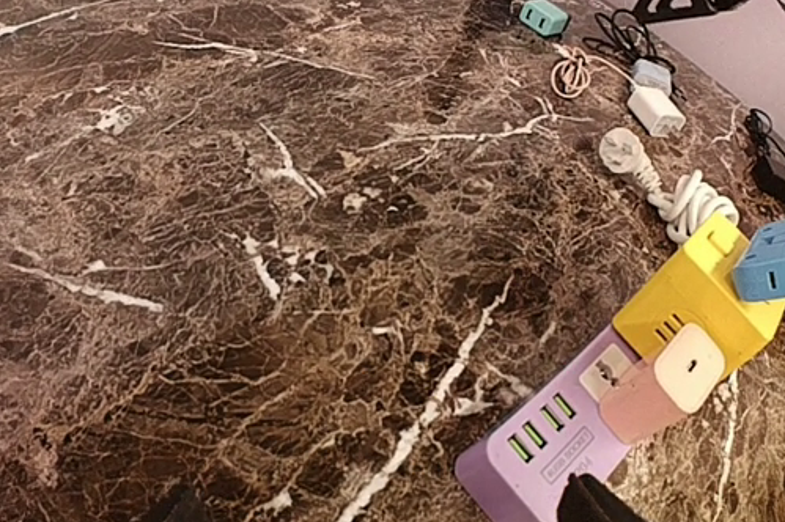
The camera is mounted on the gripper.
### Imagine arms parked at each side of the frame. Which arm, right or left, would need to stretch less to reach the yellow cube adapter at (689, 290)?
Right

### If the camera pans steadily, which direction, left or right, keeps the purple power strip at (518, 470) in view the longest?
Right

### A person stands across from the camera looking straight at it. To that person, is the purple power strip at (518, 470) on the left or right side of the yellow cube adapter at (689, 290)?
Right

